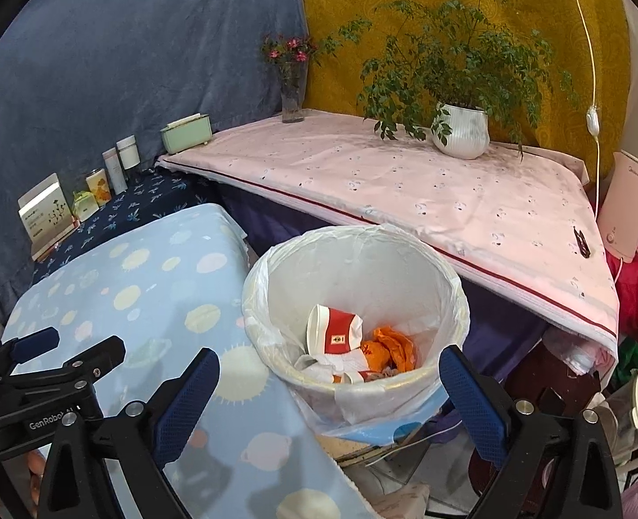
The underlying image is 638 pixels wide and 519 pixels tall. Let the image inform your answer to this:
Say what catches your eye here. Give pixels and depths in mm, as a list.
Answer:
- pink-covered shelf (372, 176): 500 mm
- crumpled orange wrapper (394, 347): 423 mm
- pale green box (186, 132): 845 mm
- white-lined waste bin (454, 287): 280 mm
- crushed red-and-white paper cup (333, 335): 429 mm
- pale blue planet-print cloth (152, 295): 336 mm

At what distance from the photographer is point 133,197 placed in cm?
79.0

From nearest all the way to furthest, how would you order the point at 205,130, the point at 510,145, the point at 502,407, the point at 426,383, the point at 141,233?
the point at 502,407
the point at 426,383
the point at 141,233
the point at 510,145
the point at 205,130

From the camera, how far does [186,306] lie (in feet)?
1.031

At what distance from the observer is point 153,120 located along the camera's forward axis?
0.857 m

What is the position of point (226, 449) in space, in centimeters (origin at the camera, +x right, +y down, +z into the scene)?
(-7.9, 15.6, 17.8)

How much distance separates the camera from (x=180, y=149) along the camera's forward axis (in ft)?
2.856

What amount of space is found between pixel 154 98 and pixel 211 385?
1174 millimetres

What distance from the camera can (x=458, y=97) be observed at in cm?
56.7

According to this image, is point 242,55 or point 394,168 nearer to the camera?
point 394,168

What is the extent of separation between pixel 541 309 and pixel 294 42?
1161 millimetres

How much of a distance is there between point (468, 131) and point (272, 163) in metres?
0.471

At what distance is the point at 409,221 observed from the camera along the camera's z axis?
35.7cm

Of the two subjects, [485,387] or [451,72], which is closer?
[485,387]

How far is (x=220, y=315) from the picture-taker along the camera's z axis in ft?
0.982

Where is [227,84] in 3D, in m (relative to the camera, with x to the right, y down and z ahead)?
(-0.410, -0.776, 0.980)

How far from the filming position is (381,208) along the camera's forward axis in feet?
1.263

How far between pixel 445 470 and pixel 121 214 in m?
1.348
